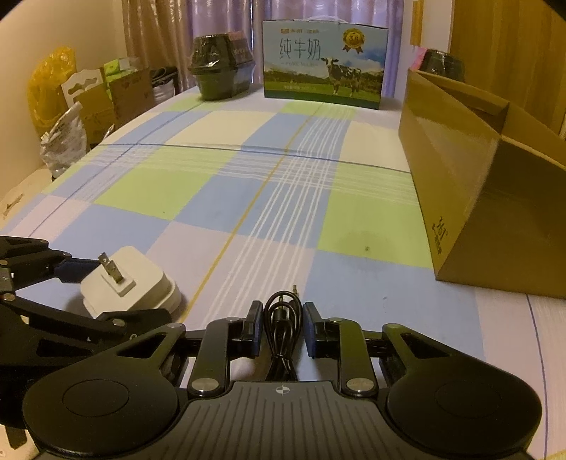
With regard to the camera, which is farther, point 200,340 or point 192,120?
point 192,120

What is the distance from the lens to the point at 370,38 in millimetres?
403

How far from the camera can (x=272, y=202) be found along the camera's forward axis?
275 mm

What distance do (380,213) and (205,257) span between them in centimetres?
17.7

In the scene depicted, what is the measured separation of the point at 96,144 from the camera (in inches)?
39.19

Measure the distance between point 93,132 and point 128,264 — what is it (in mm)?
1277

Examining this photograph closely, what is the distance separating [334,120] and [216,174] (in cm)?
26.8

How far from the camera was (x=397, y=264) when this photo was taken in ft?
0.692

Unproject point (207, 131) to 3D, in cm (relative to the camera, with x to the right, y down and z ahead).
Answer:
(-13.3, -20.0, 42.6)

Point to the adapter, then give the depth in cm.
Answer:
(130,287), 14.9 cm

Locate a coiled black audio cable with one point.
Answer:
(283,314)

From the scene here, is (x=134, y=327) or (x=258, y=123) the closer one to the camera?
(x=134, y=327)

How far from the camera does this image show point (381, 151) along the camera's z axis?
0.367 m

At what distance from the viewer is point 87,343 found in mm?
86

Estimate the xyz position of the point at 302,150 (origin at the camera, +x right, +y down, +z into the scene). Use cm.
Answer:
(2.9, -13.4, 36.2)

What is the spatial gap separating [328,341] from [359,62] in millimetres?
577

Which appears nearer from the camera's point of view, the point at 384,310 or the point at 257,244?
the point at 384,310

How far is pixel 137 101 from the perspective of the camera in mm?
1071

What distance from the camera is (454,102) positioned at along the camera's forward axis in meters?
0.164
